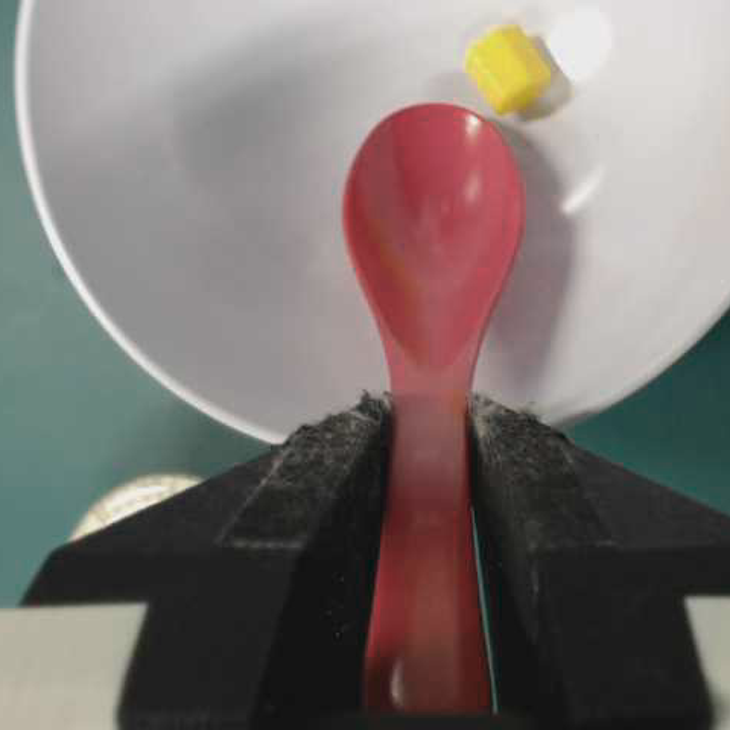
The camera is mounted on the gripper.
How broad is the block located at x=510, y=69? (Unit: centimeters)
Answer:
1.4 cm.
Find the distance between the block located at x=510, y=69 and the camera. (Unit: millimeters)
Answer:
204 mm.
